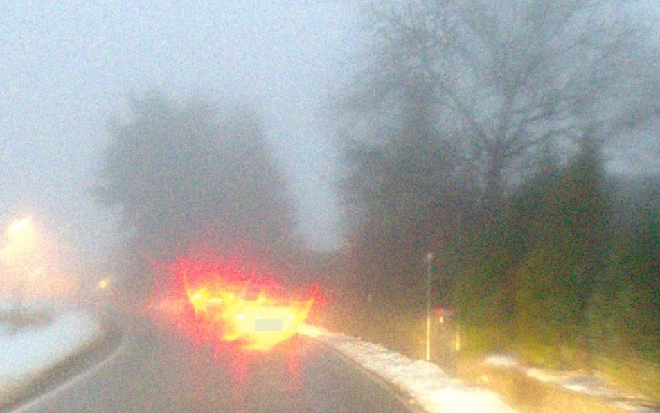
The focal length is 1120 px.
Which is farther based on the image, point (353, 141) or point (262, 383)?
point (353, 141)

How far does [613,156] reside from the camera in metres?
12.6

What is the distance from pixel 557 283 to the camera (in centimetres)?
1215

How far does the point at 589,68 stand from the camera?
29.2 meters

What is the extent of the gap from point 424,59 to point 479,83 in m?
2.92

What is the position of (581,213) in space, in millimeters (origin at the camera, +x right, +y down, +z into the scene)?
(2741, 73, 12155)

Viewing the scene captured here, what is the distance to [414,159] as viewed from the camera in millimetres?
17607

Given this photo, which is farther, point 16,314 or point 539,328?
point 16,314

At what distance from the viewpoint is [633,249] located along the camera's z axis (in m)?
9.70

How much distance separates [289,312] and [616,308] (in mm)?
17605

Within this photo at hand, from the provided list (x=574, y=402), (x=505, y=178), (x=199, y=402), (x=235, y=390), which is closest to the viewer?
(x=574, y=402)

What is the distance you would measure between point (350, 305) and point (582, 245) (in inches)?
855

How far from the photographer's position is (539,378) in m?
12.3

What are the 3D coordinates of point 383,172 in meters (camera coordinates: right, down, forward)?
(1.35, -0.82, 28.26)

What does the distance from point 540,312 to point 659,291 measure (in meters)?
2.78

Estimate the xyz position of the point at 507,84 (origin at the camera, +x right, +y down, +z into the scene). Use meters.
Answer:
(4.38, -2.85, 27.68)

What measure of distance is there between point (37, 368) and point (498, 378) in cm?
867

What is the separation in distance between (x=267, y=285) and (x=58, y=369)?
8.76m

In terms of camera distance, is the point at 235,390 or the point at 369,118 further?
the point at 369,118

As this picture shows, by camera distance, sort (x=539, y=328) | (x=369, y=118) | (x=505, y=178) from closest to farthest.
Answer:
(x=539, y=328) < (x=505, y=178) < (x=369, y=118)

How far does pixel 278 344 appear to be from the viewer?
1055 inches

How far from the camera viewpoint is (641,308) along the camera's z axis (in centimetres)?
967

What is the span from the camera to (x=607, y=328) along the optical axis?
9810mm
